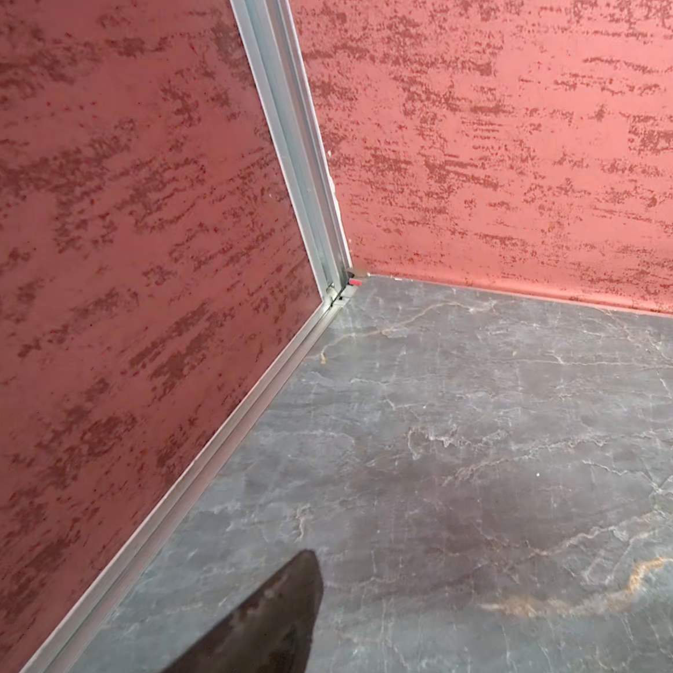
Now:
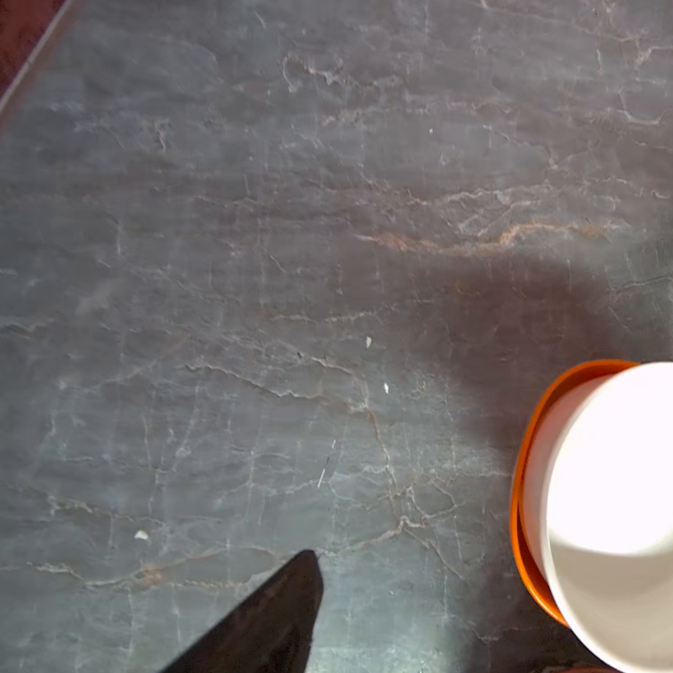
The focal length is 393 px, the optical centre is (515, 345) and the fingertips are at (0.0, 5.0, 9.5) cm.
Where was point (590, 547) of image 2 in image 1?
out of view
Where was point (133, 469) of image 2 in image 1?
out of view
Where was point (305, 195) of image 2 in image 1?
[429, 564]
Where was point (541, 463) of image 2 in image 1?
out of view
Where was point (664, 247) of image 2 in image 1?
out of view
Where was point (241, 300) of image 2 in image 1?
out of view
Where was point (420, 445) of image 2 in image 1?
out of view
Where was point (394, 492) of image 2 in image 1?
out of view
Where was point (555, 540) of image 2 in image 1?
out of view
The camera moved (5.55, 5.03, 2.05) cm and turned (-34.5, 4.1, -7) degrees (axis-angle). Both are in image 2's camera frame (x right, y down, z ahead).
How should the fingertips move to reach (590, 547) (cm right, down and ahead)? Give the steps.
Match in image 1: out of view, so can't triangulate
Depth: about 17.4 cm
Right of the camera: about 3.3 cm
Down from the camera: about 8.4 cm
Offset = (right, down, depth) - fingertips = (3.3, 8.4, 17.4) - (0.0, 5.0, 9.5) = (3.3, 3.4, 7.9) cm
Is that point where the fingertips would close? no
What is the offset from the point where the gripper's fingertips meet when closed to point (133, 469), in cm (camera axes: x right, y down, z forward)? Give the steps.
Match in image 1: out of view, so can't triangulate
Depth: about 20.5 cm
Right of the camera: about -20.1 cm
Down from the camera: about 6.1 cm
Offset = (right, down, depth) - fingertips = (-20.1, 6.1, 20.5) - (0.0, 5.0, 9.5) = (-20.1, 1.1, 11.0) cm
Is that point where the fingertips would close? no
